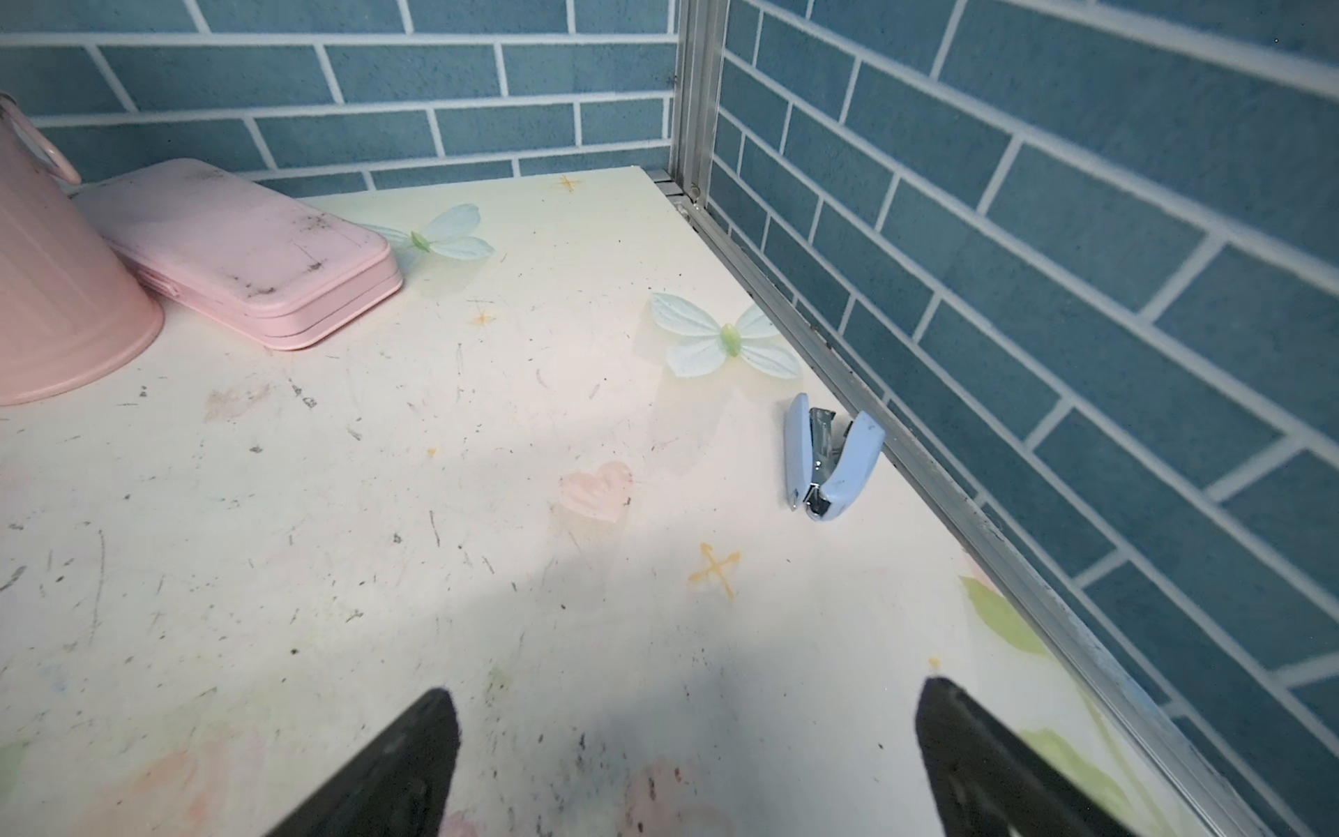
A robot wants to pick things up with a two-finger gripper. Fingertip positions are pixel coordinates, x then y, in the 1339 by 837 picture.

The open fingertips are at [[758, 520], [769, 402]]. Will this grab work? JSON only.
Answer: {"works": false, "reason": "slips"}

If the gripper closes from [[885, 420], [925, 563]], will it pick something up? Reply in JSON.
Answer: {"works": false, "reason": "misses"}

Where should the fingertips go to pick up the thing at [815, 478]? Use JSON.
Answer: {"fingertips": [[759, 464], [897, 465]]}

